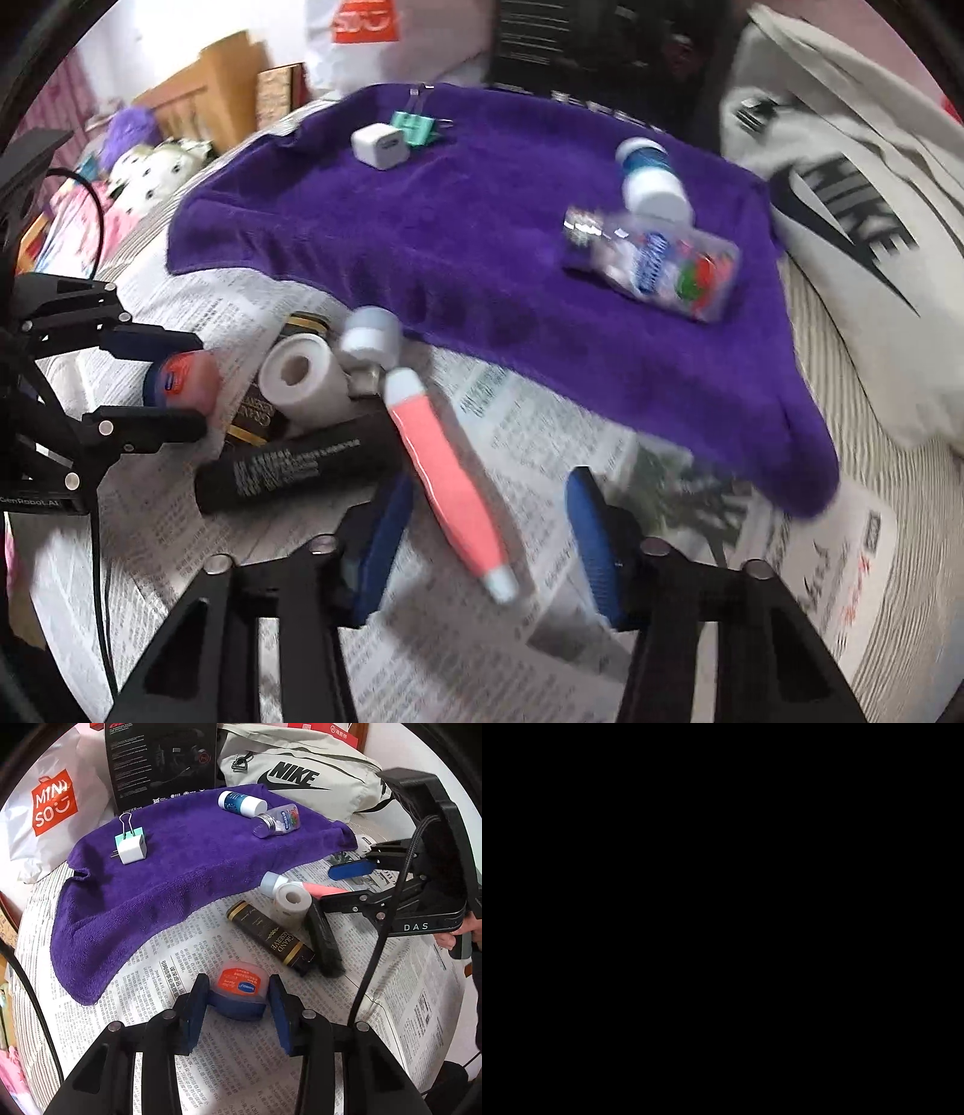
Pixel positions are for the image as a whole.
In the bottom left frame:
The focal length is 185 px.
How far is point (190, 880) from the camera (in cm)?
12.9
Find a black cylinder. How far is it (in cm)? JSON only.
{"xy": [327, 946], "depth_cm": 13.0}
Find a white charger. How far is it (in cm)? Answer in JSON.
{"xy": [132, 851], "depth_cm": 16.7}
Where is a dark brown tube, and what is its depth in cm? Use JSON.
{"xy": [271, 937], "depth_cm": 13.6}
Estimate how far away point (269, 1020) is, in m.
0.111
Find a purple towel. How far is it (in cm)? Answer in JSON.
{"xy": [186, 880], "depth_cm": 12.8}
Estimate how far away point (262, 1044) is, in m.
0.102
